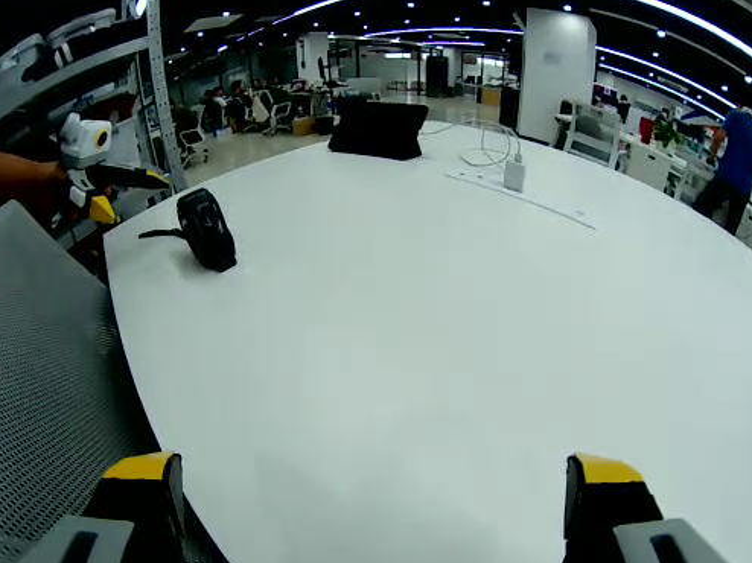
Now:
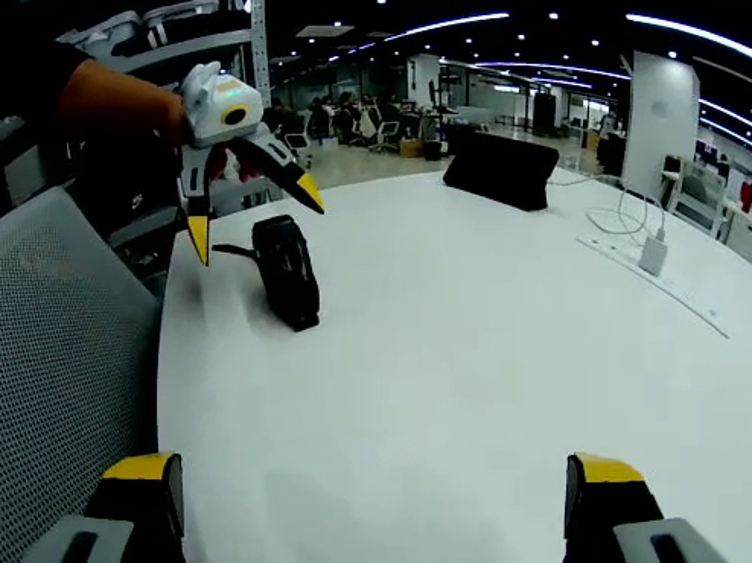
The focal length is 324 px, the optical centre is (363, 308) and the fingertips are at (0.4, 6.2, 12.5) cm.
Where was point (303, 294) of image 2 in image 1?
[221, 243]
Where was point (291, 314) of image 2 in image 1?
[214, 260]
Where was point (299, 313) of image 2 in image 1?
[221, 257]
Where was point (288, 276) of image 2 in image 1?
[209, 232]
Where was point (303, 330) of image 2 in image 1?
[226, 271]
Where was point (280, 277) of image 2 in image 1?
[203, 236]
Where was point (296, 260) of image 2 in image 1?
[213, 218]
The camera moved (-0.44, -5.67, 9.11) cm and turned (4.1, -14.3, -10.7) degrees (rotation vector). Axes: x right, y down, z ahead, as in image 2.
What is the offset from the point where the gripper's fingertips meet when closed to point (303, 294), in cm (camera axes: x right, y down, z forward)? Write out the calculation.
Same point in image 1: (221, 243)
Lens distortion: too large to triangulate
Estimated depth: about 28.3 cm
Right of the camera = (x - centre x) * depth / focal length = (303 - 363) * 28.3 / 324 = -5.2 cm
Down from the camera = (y - centre y) * depth / focal length = (294 - 308) * 28.3 / 324 = -1.2 cm
Offset = (right, down, depth) - fingertips = (-5.2, -1.2, 28.3) - (0.4, 6.2, 12.5) = (-5.6, -7.4, 15.8) cm
If I closed now, would that point be between the fingertips? no
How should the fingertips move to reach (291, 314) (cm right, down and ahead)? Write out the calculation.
Same point in image 1: (214, 260)
Lens distortion: too large to triangulate
Estimated depth: about 28.6 cm
Right of the camera = (x - centre x) * depth / focal length = (291 - 363) * 28.6 / 324 = -6.4 cm
Down from the camera = (y - centre y) * depth / focal length = (314 - 308) * 28.6 / 324 = 0.5 cm
Offset = (right, down, depth) - fingertips = (-6.4, 0.5, 28.6) - (0.4, 6.2, 12.5) = (-6.8, -5.7, 16.1) cm
If I closed now, would that point be between the fingertips? no
